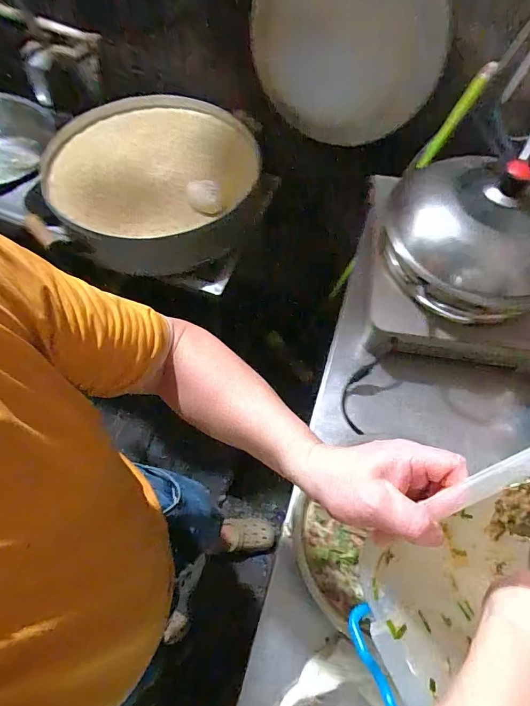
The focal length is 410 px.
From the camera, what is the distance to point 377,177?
88.9 cm

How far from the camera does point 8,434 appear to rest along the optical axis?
0.865ft

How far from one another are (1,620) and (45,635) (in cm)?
4.4

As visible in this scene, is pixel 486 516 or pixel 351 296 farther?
pixel 351 296

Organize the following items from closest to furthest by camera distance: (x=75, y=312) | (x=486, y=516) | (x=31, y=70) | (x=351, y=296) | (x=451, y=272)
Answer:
(x=75, y=312)
(x=486, y=516)
(x=451, y=272)
(x=351, y=296)
(x=31, y=70)

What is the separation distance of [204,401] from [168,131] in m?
0.91

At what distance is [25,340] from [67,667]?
0.768ft

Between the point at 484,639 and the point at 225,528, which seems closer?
the point at 484,639

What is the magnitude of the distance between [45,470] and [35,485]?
12mm

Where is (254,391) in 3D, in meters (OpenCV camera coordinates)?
(-0.010, 0.037, 0.393)

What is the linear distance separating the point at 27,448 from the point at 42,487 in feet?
0.11

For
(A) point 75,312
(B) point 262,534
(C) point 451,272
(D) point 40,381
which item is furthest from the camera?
(B) point 262,534

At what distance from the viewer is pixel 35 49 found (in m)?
0.97

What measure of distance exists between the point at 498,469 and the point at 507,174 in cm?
55.6

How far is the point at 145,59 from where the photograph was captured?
39.28 inches

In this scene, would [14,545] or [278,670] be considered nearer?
[14,545]

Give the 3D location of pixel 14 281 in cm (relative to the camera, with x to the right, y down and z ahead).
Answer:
(-17.6, -5.0, 28.5)

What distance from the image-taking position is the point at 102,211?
0.94m

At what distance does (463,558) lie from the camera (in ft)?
1.35

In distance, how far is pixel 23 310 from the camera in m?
0.29

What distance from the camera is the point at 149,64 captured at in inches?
39.66

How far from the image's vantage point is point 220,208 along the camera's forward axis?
87.9 centimetres

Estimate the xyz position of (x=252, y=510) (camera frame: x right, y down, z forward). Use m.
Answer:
(-0.042, 0.543, 1.399)
